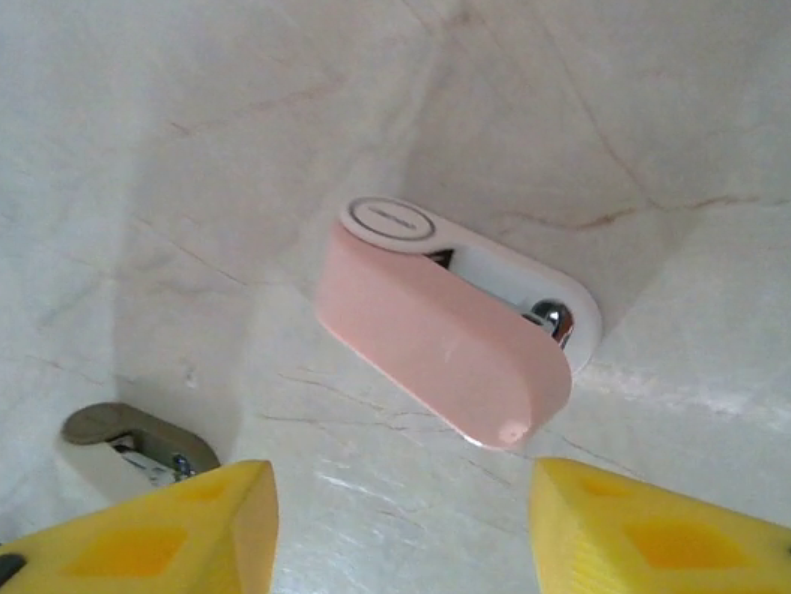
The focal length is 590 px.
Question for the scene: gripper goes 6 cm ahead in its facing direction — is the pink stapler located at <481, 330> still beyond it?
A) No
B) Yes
A)
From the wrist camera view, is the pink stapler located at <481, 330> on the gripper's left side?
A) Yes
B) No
B)
